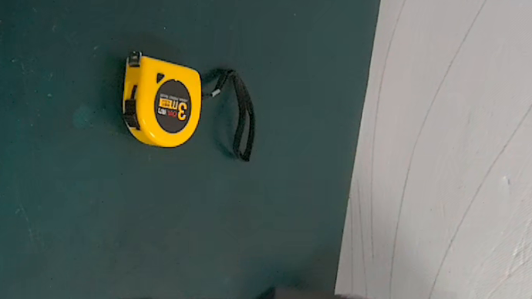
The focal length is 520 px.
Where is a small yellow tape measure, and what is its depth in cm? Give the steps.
Pixel: (163, 91)
Edges: (183, 142), (194, 70)
Size in the image = √((194 - 183)² + (142 - 70)²) = 73 px
Real size ≈ 4.8 cm
Depth = focal length · real size / size in the image = 520 · 4.8 / 73 = 34.2 cm
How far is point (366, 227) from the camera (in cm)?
59.9
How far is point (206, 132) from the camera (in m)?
0.41
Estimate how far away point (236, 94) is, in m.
0.42
